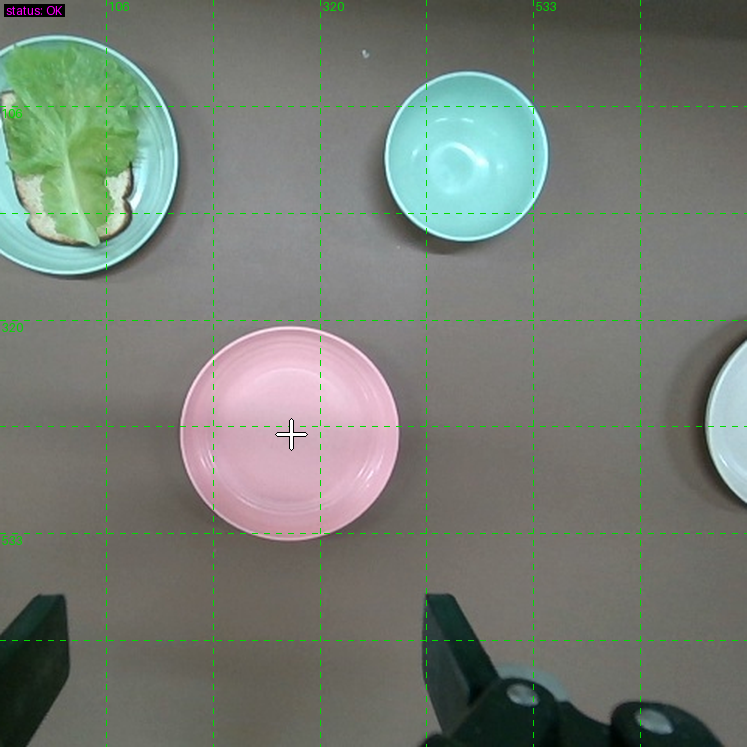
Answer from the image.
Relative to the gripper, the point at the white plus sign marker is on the right.
